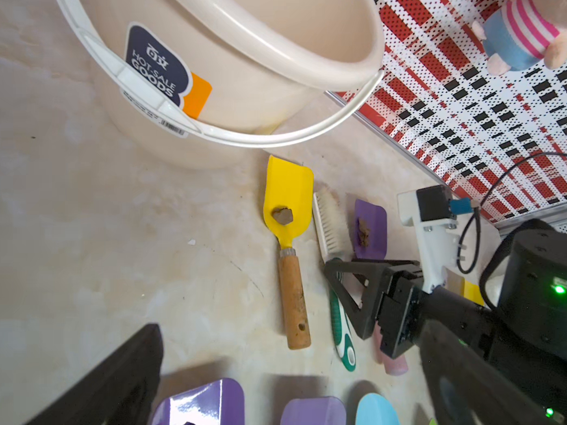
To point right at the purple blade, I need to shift 65 mm to the left and 135 mm down.
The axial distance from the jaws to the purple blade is 48 mm.
